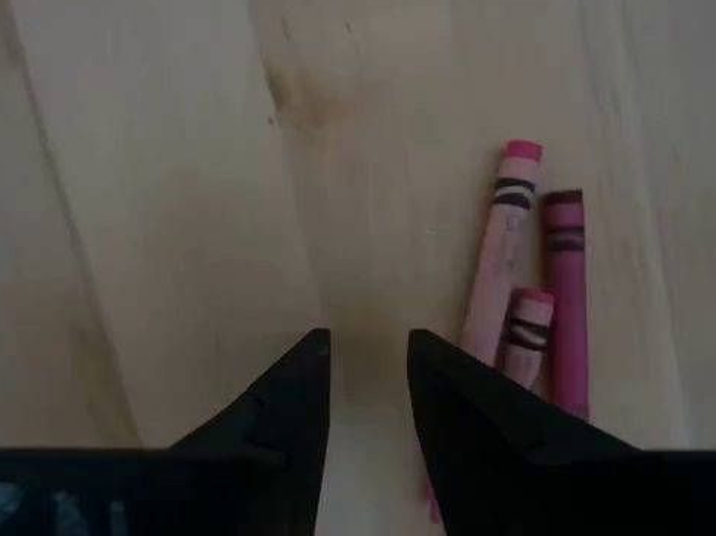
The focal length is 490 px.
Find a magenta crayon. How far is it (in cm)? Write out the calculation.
Location: (532, 304)
Opposite edges: (506, 332), (546, 342)
Size in pixels = √((546 − 506)² + (342 − 332)²) = 41 px
Real size ≈ 1.0 cm
Depth = focal length × real size ÷ size in pixels = 490 × 1.0 ÷ 41 = 12.0 cm
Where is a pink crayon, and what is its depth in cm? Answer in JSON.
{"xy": [522, 151], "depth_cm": 11.6}
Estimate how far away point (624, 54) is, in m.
0.125
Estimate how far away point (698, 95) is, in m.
0.130
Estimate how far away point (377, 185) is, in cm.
11.3
